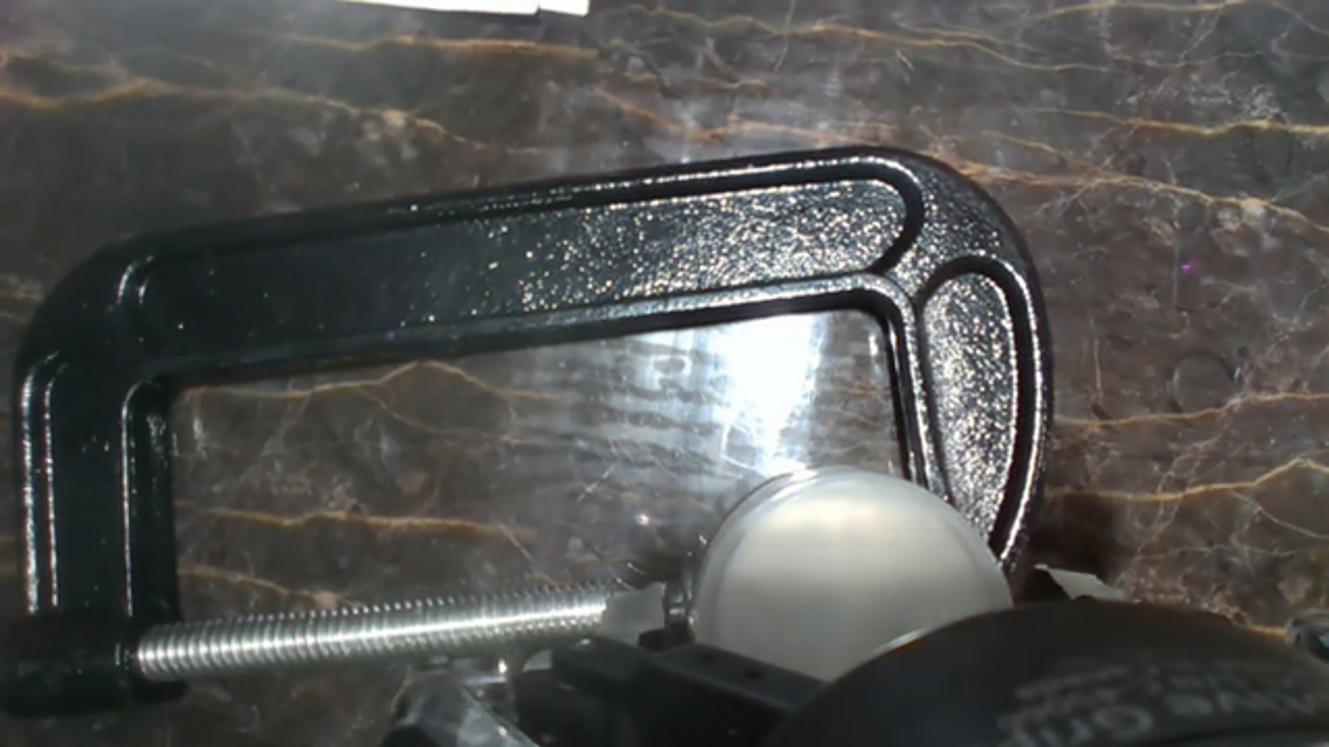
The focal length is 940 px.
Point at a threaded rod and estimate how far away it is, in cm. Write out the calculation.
Pixel: (449, 625)
Opposite edges: (375, 605), (380, 661)
Size in the image = √((380 - 375)² + (661 - 605)²) = 56 px
Actual size ≈ 1.5 cm
Distance = focal length × actual size / size in the image = 940 × 1.5 / 56 = 25.2 cm
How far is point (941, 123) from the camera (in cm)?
28.2
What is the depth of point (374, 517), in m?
0.28
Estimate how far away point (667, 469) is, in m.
0.28
